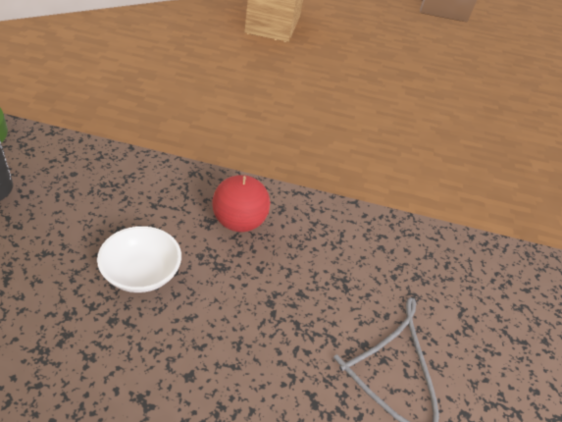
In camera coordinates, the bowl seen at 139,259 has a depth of 550 mm.
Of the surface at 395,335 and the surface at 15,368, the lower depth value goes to the surface at 15,368.
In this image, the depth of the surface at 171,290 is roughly 533 mm.
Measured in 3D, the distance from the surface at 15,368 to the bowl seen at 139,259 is 164 mm.
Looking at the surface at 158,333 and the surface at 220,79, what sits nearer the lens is the surface at 158,333.
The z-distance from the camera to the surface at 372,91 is 2565 mm.
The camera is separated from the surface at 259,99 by 2374 mm.
